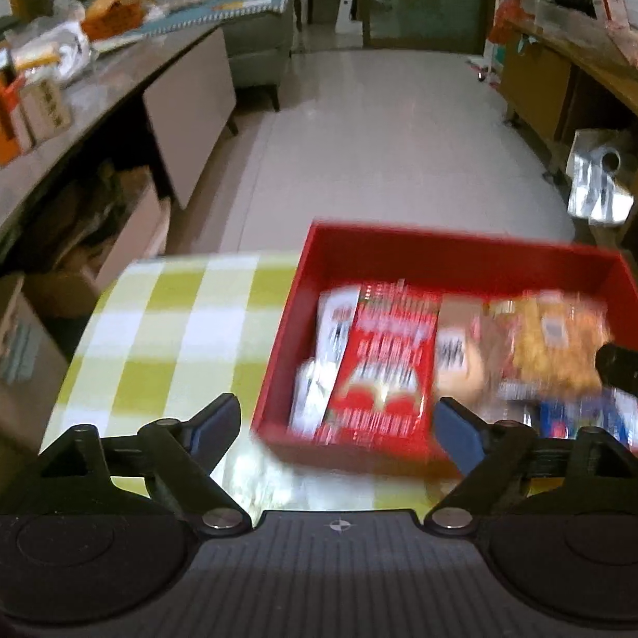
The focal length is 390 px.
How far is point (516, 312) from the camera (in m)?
0.274
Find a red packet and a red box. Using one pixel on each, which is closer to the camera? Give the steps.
Red packet: at (379, 402), depth ≈ 21.2 cm
Red box: at (341, 254), depth ≈ 33.2 cm
Compare the depths: 21.2 < 33.2
Closer: red packet
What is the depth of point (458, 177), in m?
0.943
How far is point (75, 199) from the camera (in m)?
0.517
